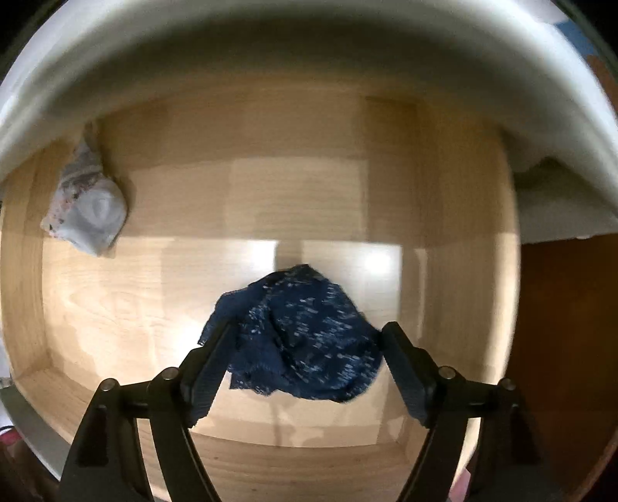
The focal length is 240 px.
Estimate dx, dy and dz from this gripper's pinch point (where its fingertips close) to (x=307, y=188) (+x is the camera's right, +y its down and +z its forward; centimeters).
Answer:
(-0.1, -8.2, 1.4)

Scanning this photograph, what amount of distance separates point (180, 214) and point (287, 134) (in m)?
0.09

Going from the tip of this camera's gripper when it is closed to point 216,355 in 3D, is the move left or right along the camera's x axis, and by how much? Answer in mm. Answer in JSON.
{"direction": "left", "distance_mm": 35}

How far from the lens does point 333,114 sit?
0.469 feet

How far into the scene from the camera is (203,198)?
5.54 inches

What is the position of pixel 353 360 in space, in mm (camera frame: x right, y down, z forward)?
(19, 42, 94)

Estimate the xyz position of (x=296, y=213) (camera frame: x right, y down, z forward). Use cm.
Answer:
(-0.7, -2.9, 14.3)

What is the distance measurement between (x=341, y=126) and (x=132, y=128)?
174 millimetres

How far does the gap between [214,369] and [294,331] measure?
37 millimetres

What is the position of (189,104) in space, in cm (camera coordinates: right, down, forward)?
(-9.3, -12.3, 13.9)

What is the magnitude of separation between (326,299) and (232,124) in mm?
135

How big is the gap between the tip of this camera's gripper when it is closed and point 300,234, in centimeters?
5.5

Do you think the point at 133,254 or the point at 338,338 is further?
the point at 133,254

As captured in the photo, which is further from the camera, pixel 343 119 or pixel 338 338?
pixel 343 119

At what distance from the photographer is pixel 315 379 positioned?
9.3 cm

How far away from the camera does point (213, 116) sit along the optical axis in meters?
0.14

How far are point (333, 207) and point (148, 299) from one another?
141 millimetres

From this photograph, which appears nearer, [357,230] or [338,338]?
[338,338]

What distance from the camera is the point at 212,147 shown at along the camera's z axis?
0.462 ft

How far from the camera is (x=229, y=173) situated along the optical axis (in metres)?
0.14

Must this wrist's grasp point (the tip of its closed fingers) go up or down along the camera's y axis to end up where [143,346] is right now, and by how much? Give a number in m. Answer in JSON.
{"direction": "down", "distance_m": 0.026}

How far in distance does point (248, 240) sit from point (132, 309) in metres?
0.10

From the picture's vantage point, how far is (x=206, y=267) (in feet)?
0.46

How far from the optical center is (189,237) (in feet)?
0.46

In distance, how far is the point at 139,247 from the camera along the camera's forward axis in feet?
0.45
